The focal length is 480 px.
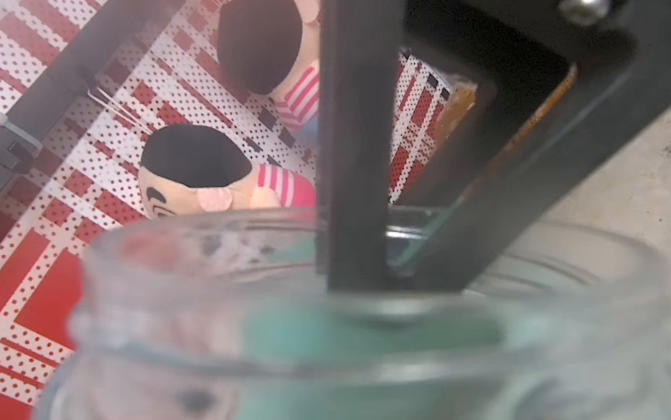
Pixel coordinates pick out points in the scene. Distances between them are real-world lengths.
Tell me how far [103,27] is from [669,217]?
54.4cm

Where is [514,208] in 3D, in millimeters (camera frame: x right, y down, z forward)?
(30, 0, 79)

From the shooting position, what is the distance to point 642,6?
0.063 m

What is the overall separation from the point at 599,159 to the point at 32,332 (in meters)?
0.468

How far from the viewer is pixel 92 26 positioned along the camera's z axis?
1.493 ft

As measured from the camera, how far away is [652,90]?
69 millimetres

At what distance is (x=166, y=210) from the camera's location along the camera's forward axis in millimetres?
426

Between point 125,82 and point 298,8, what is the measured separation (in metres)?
0.189

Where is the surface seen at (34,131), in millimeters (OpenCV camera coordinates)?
(-244, -60, 411)

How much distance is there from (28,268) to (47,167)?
0.086 metres

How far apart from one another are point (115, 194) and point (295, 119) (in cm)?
19.7

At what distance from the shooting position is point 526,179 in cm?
7.7

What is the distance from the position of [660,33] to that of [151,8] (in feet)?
1.678

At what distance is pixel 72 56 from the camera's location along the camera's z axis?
0.439 meters

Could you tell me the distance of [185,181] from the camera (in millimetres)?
416

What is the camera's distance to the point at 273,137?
61.1 cm

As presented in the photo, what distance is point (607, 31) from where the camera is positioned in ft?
0.219

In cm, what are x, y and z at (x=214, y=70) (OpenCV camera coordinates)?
(-13.8, -15.2, 57.5)

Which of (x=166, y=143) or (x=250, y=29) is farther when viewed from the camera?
(x=250, y=29)
